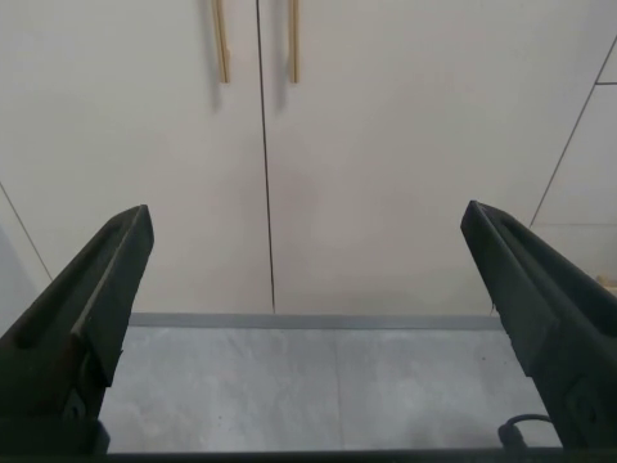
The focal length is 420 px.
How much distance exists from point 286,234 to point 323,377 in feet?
1.089

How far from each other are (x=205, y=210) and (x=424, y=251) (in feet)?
1.200

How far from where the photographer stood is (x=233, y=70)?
0.506m

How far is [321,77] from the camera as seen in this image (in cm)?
51.7

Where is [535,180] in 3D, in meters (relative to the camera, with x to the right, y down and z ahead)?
(0.325, -0.073, 0.626)

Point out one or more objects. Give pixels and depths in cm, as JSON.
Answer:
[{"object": "cupboard doors", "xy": [255, 129], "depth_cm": 55.8}]

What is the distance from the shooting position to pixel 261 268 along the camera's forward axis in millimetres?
729

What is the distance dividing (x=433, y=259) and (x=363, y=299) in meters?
0.150

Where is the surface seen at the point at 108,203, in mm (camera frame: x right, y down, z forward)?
(-310, -43, 627)

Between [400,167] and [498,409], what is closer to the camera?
[400,167]

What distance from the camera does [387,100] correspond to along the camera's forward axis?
54.0 centimetres

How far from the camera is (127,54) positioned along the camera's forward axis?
19.19 inches

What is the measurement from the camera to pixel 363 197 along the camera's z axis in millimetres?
636

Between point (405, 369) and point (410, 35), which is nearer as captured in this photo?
point (410, 35)

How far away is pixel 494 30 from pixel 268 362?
0.682 meters

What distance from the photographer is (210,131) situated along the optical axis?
55.8 centimetres

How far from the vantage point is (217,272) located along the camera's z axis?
0.732m

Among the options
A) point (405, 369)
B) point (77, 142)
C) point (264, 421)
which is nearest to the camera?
point (77, 142)
